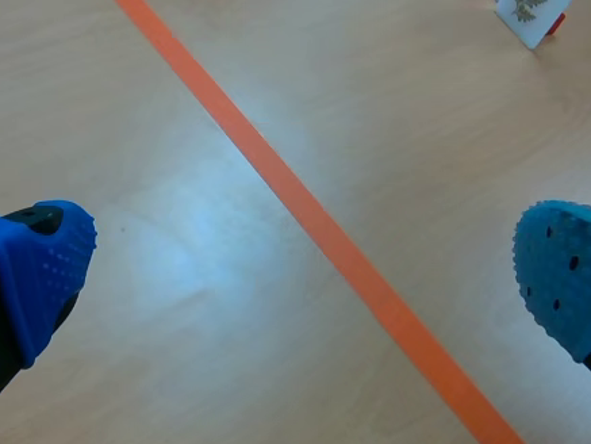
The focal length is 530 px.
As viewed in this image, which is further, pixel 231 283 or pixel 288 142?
pixel 288 142

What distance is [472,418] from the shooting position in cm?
27.3

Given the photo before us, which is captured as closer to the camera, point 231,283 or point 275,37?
point 231,283

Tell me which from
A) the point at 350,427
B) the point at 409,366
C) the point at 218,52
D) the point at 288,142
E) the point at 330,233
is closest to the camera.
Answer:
the point at 350,427

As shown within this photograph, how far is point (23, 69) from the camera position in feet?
1.078

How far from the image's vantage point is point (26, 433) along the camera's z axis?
0.230 meters

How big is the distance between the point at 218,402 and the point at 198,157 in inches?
5.65

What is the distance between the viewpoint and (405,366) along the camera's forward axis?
0.918 feet

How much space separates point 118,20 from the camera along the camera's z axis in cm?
36.6

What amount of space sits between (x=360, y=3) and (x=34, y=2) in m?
0.247

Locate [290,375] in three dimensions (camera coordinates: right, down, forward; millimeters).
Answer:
(-3, 76, 266)

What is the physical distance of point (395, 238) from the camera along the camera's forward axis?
1.042 feet

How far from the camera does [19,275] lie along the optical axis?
85 millimetres

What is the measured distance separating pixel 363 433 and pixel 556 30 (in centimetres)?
37.3

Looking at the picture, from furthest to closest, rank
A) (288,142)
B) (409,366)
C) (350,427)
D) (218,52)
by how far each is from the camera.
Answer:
1. (218,52)
2. (288,142)
3. (409,366)
4. (350,427)

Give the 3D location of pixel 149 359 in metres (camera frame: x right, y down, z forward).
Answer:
(-0.071, 0.067, 0.257)

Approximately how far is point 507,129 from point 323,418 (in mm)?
242

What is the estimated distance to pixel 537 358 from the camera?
29.6 cm

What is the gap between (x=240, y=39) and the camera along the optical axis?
0.377m

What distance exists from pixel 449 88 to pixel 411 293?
0.170 metres

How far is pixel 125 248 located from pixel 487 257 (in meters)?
0.209

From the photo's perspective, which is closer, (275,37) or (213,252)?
(213,252)

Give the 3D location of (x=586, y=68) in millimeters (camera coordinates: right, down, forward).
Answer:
(231, -123, 431)
